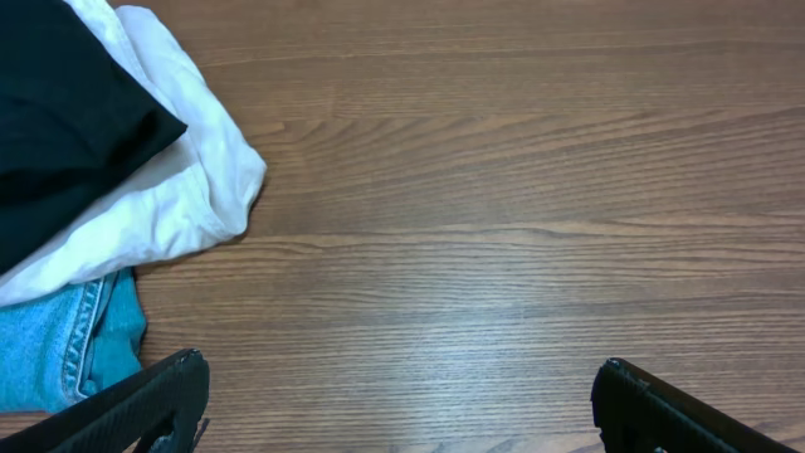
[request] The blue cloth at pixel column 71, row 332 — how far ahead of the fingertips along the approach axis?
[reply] 14.2 centimetres
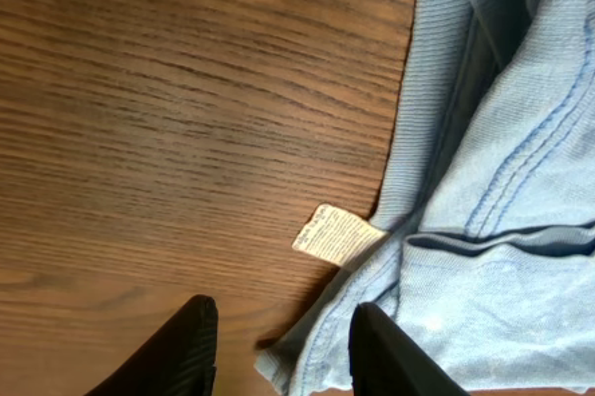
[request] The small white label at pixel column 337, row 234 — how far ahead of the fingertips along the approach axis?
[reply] 6.7 centimetres
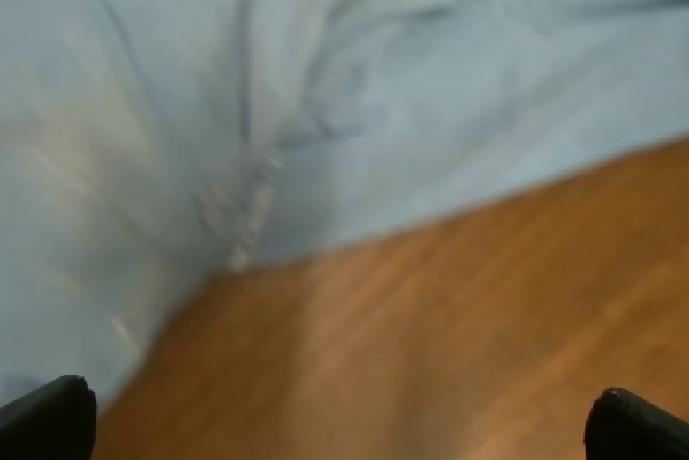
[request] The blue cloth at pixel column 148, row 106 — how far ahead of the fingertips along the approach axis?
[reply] 10.7 centimetres
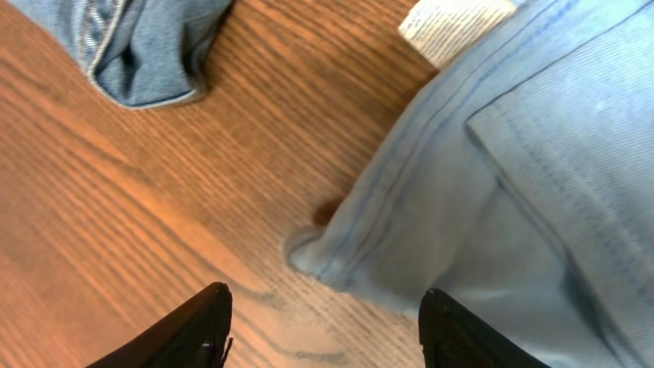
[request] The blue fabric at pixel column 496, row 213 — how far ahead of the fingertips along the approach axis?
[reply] 2.3 centimetres
